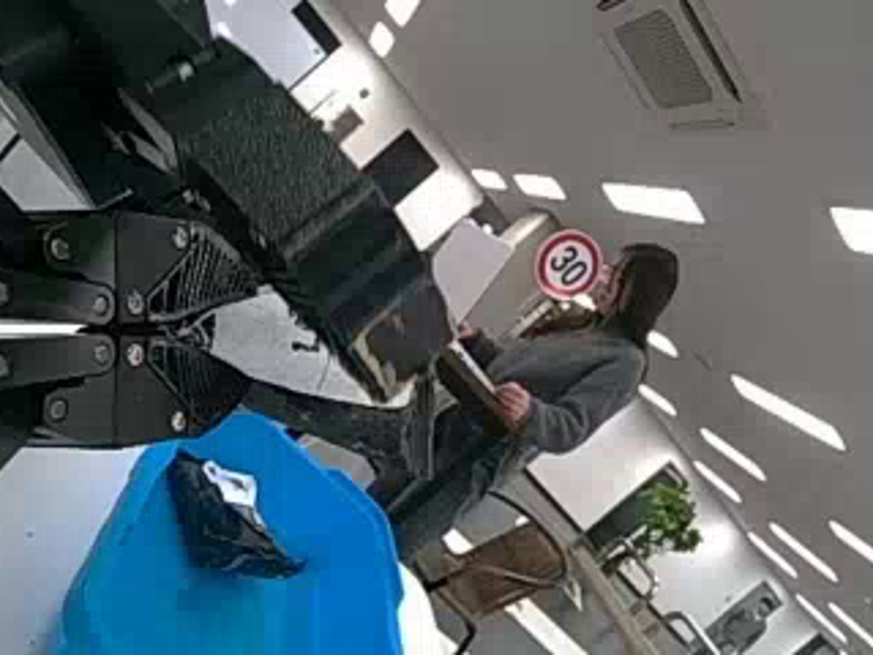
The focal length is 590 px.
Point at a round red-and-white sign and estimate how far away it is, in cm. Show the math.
Location: (571, 260)
Edge pixels: (543, 289), (591, 241)
Span in pixels = sqrt((591 - 543)^2 + (289 - 241)^2) = 68 px
Real span ≈ 45.7 cm
Distance = focal length * real span / span in pixels = 590 * 45.7 / 68 = 396.5 cm
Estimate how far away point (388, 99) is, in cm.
731.9
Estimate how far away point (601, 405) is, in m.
1.596
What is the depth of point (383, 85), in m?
7.288
